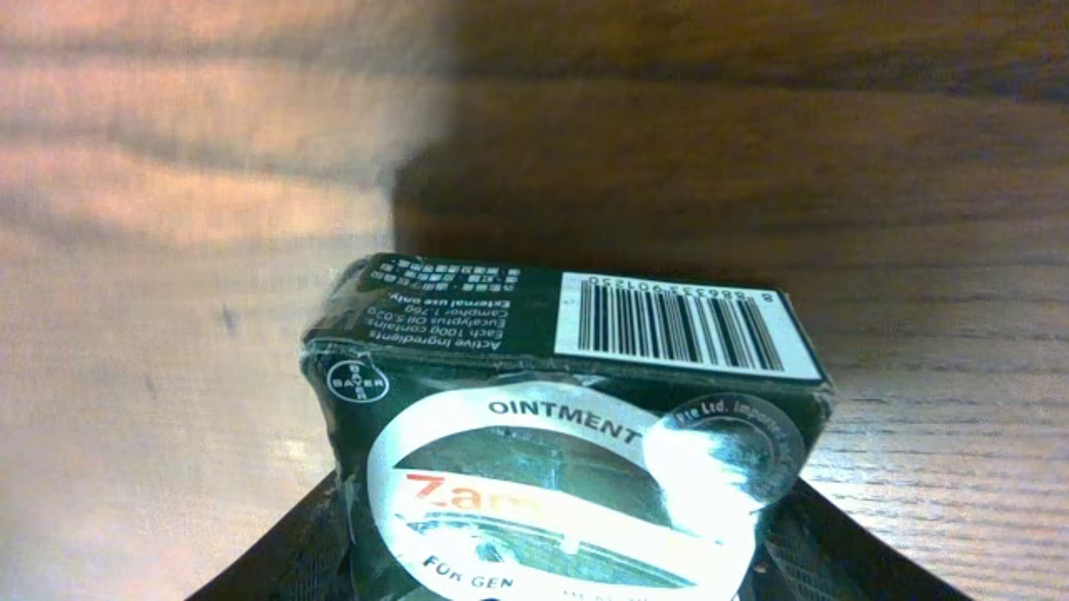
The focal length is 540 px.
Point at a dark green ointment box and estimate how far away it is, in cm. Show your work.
Pixel: (568, 416)
Endpoints: (328, 427), (822, 427)
Apparent size = 822 - 328 = 494 px
True size ≈ 5.5 cm
Depth = focal length * true size / apparent size = 540 * 5.5 / 494 = 6.0 cm
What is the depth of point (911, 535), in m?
0.096
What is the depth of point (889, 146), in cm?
6.6
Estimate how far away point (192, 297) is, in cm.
11.0
